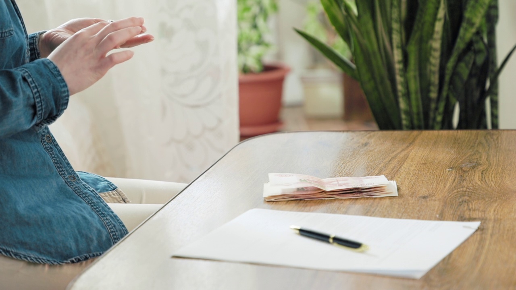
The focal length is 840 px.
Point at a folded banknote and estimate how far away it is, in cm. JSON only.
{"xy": [326, 187], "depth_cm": 102.9}
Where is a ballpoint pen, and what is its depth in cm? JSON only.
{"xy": [331, 239], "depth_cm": 87.9}
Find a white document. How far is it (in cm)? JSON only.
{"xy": [315, 253], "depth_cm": 86.0}
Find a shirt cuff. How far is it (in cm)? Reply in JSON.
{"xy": [46, 90], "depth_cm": 100.0}
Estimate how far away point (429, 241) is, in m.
0.87
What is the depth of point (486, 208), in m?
0.95
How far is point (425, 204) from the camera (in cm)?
97.8
